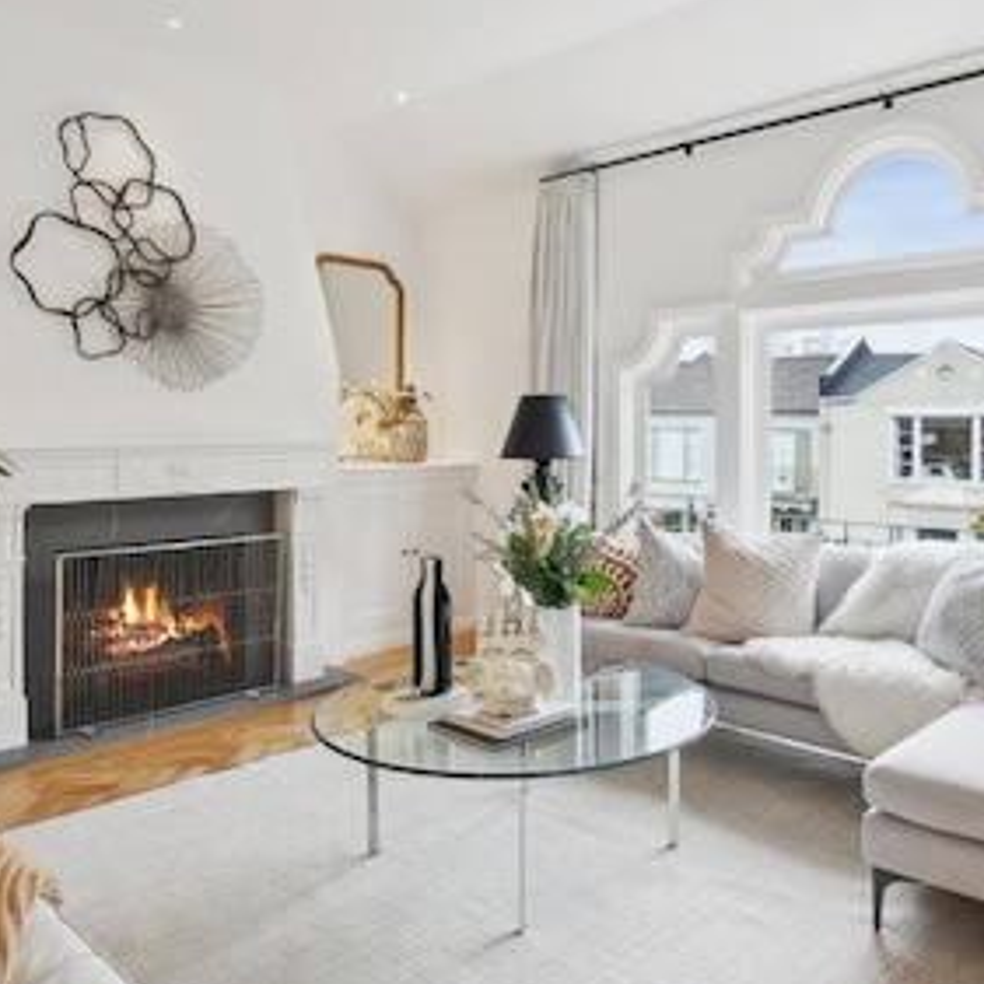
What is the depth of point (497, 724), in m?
2.70
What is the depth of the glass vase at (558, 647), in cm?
294.1
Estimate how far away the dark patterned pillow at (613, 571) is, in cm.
429.3
